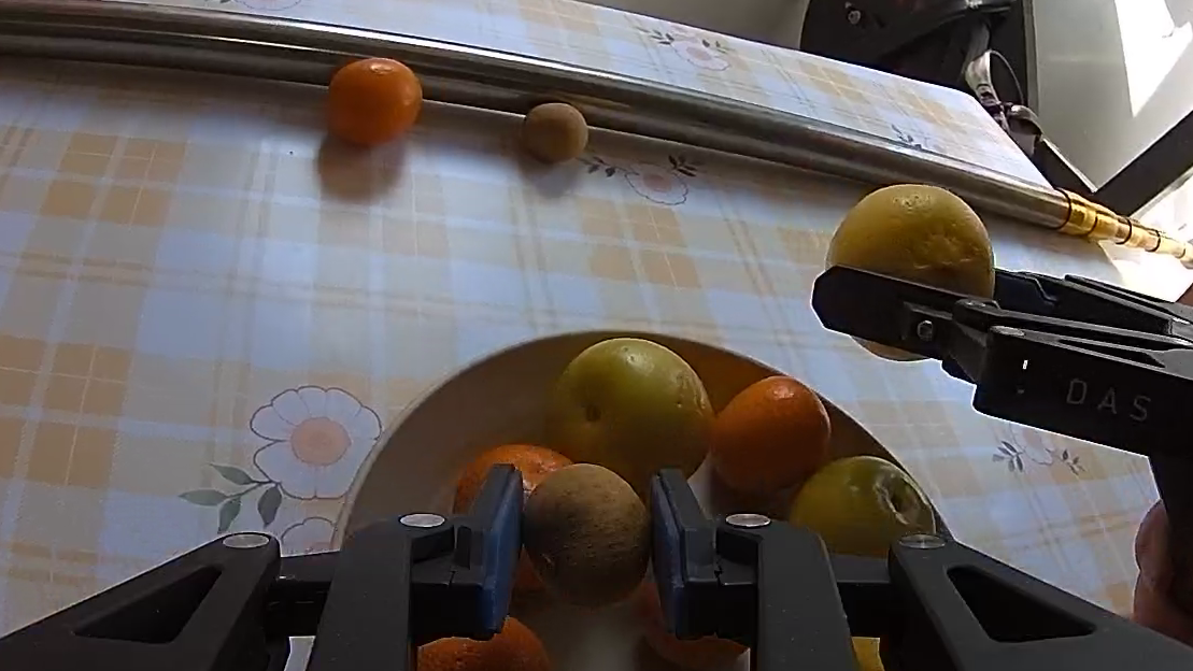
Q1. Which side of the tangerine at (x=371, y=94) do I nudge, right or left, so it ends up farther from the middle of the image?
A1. right

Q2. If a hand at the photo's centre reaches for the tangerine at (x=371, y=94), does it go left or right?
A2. left

